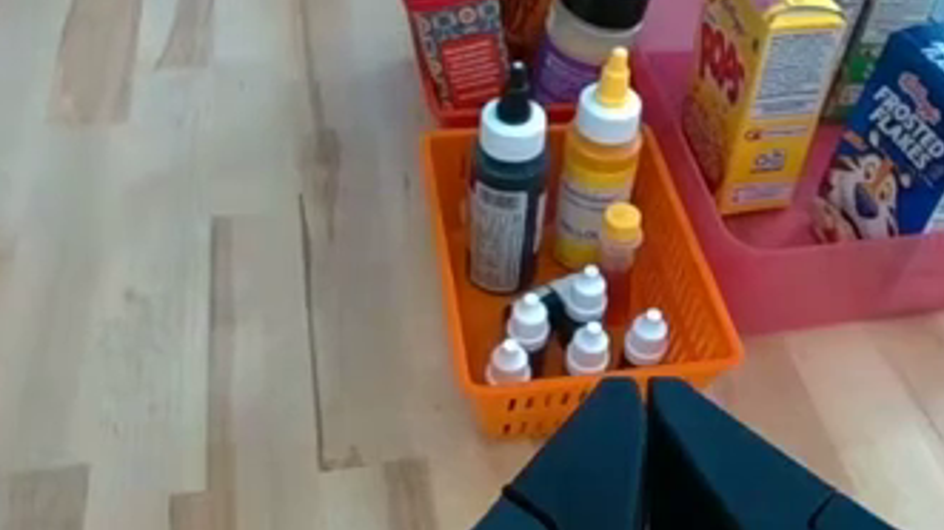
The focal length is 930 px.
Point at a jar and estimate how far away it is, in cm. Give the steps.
Position in the image: (594, 18)
Edges: (552, 13), (632, 43)
Size in the image = √((632 - 552)² + (43 - 13)²) = 85 px
Actual size ≈ 4.2 cm
Depth = focal length · actual size / size in the image = 930 · 4.2 / 85 = 46.0 cm
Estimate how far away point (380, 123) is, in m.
0.53
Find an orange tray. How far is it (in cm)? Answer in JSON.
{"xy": [526, 411], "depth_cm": 37.2}
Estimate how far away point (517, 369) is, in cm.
37.4
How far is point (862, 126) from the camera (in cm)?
44.3
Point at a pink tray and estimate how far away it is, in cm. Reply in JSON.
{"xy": [797, 283], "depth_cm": 42.2}
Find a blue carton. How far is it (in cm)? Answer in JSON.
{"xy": [942, 135], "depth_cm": 39.4}
